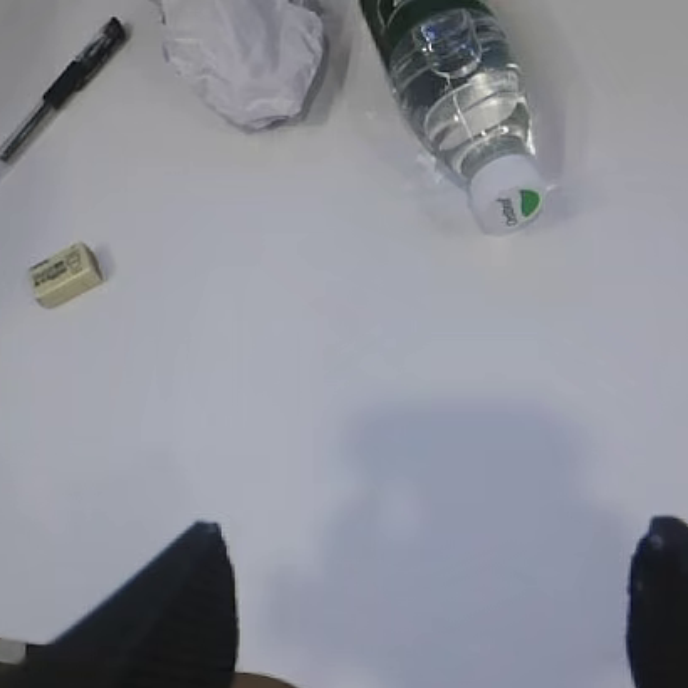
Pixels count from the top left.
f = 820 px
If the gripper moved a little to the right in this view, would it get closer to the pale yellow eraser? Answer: No
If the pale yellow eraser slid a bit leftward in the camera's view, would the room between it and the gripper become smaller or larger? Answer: Larger
